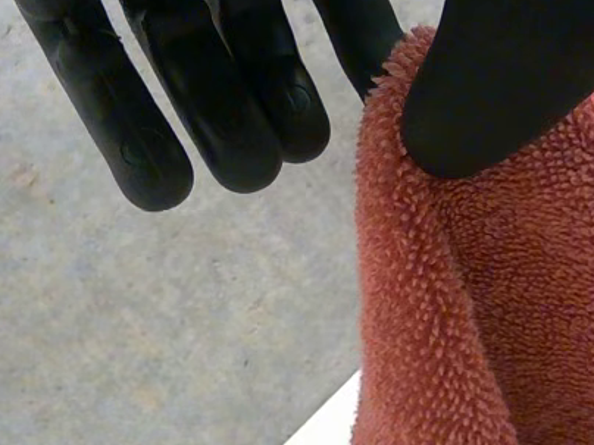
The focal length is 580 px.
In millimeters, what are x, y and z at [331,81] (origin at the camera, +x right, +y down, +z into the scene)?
(41, -169, 682)

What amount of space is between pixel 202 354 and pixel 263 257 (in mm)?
127

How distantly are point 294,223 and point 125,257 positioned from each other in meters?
0.19

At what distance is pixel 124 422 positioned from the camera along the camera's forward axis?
636 millimetres

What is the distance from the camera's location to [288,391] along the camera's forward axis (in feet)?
2.22

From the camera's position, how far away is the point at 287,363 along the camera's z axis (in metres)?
0.68

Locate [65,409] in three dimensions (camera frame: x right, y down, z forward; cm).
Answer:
(-24.5, 19.7, 62.3)

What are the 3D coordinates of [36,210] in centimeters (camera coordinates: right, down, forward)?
(-27.5, -1.3, 61.3)

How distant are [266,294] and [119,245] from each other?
6.76 inches

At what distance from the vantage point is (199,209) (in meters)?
0.65

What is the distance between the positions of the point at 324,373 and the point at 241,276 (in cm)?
15.1

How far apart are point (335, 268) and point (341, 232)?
42 mm

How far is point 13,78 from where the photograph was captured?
1.985ft

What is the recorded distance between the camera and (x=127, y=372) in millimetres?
636

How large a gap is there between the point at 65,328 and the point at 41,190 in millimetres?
149

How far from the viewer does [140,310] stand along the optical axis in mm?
638

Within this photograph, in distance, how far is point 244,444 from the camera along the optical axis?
0.67m

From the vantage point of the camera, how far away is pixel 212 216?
2.144ft
